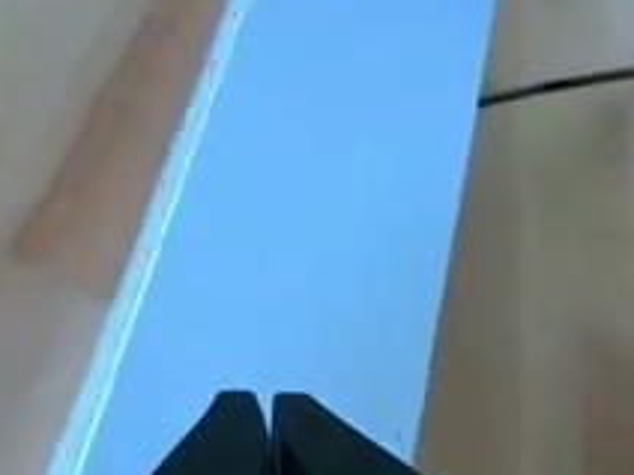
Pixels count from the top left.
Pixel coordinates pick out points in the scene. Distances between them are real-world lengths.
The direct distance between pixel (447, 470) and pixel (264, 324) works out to 141 millimeters.
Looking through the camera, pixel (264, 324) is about 150 millimeters away.
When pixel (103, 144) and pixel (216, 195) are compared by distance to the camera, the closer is pixel (216, 195).
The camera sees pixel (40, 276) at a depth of 246 millimeters.
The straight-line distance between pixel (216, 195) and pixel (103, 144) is 141 millimeters.
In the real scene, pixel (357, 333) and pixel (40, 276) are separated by 120 millimeters, point to point.
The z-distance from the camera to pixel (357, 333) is 155 millimeters.
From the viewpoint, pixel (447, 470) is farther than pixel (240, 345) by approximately 127 millimeters.
